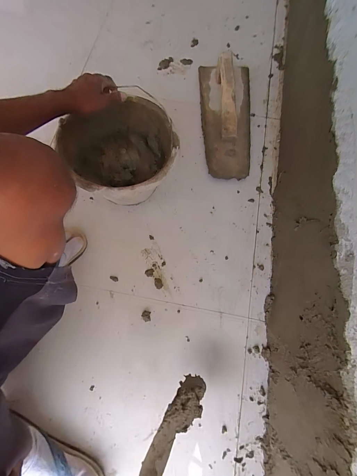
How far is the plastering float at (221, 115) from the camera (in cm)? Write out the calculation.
Opposite edges: (223, 52), (228, 179)
Physical span ≈ 36.2 cm
Apparent span = √((228 - 223)² + (179 - 52)²) = 127 px
Focal length ≈ 250 px
Distance = focal length · physical span / apparent span = 250 · 36.2 / 127 = 71.3 cm
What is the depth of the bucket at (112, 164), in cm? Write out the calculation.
Opposite edges: (54, 147), (179, 147)
Physical span ≈ 29.7 cm
Apparent span = 179 - 54 = 125 px
Distance = focal length · physical span / apparent span = 250 · 29.7 / 125 = 59.4 cm
